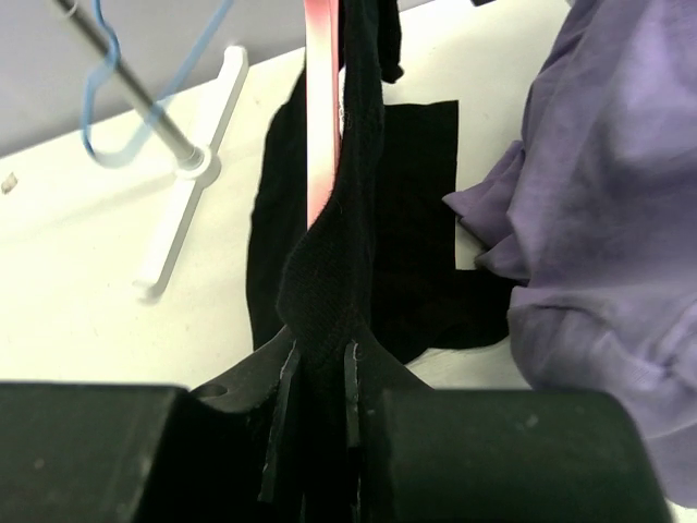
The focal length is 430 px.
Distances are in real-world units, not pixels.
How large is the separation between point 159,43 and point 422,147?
0.378m

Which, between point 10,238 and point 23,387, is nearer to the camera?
point 23,387

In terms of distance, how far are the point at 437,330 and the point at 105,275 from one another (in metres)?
0.424

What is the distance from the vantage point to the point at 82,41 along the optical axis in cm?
35.7

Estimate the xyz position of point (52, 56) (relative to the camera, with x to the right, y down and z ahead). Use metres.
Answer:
(-0.377, -0.269, 0.536)

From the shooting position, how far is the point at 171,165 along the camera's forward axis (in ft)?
1.923

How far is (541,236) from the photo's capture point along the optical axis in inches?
11.02

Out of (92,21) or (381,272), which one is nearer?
(92,21)

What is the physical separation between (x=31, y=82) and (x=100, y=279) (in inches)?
10.98

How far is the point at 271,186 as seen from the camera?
1.799 ft

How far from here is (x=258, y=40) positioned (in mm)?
607

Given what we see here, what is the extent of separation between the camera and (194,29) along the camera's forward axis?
56.6 centimetres

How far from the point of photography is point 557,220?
26.5 centimetres

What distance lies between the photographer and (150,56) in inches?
22.77

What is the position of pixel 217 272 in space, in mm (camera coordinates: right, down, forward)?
(-162, 6, 526)

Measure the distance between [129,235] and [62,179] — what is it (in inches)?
6.06

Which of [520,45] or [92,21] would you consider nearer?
[92,21]
